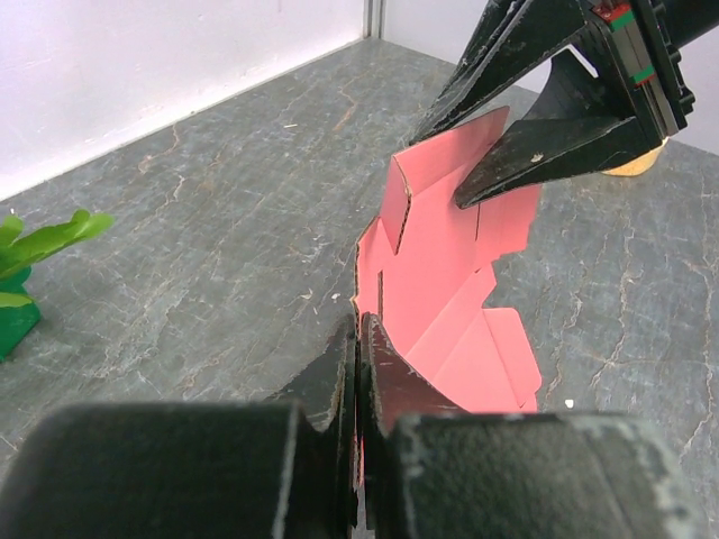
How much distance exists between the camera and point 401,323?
19.7 centimetres

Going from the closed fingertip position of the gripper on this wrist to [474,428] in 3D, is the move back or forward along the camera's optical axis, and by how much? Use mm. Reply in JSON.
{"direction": "back", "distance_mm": 116}

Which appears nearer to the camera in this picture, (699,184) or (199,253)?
(199,253)

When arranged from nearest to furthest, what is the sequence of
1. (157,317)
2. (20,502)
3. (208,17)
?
(20,502), (157,317), (208,17)

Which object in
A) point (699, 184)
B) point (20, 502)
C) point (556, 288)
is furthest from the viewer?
point (699, 184)

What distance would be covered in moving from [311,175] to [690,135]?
1.666 feet

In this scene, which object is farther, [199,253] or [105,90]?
[105,90]

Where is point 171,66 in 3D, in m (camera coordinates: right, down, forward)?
(-0.250, -0.261, 0.560)

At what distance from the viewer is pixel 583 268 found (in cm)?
42.1

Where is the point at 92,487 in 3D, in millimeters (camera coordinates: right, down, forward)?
(-19, 15, 30)

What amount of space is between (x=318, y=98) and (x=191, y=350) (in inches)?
16.69

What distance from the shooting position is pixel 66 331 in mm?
352

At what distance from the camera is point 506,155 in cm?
20.4

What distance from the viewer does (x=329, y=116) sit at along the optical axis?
596 millimetres

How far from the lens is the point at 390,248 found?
6.70 inches

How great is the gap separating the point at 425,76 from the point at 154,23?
0.384 meters

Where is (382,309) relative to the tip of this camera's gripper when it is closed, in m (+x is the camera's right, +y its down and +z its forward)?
(0.009, -0.004, 0.024)

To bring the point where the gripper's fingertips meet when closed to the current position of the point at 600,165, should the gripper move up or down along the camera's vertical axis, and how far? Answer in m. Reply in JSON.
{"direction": "up", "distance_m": 0.064}

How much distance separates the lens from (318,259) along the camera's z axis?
0.415 m

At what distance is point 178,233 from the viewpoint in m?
0.432

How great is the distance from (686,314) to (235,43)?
63.6cm

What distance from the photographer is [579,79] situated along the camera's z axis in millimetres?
207

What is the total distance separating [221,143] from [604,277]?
1.489 feet

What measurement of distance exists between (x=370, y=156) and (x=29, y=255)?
35.7cm

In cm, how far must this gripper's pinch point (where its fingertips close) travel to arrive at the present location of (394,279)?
3.7

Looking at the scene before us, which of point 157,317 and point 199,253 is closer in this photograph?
point 157,317

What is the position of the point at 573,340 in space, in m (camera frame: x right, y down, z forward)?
(0.172, 0.058, 0.364)
